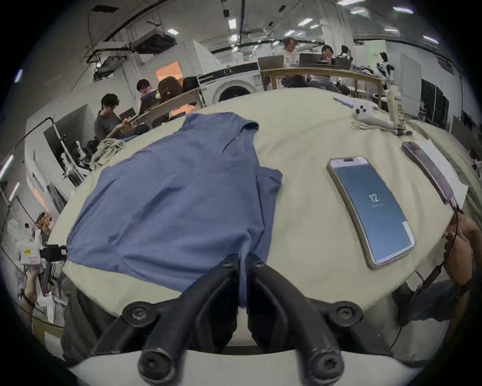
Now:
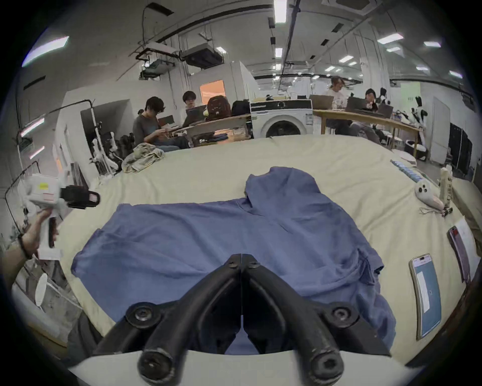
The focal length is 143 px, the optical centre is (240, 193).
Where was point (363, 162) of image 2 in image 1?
[297, 101]
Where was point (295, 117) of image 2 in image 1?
[243, 81]
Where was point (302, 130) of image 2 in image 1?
[252, 91]
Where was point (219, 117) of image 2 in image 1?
[171, 97]
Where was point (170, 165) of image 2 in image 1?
[128, 149]
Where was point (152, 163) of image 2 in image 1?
[115, 153]
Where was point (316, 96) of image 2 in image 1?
[266, 58]
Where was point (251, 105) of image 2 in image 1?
[198, 78]
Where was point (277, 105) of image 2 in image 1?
[224, 72]
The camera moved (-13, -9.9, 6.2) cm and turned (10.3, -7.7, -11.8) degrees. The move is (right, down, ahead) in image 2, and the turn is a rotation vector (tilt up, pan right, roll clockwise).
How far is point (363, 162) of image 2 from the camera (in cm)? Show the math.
Match in image 1: (297, 101)
Lens distortion: too large to triangulate
Depth by eye ≈ 41.1 cm
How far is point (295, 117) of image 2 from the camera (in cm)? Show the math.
Match in image 1: (243, 81)
Lens distortion: too large to triangulate
Depth by eye ≈ 113.8 cm
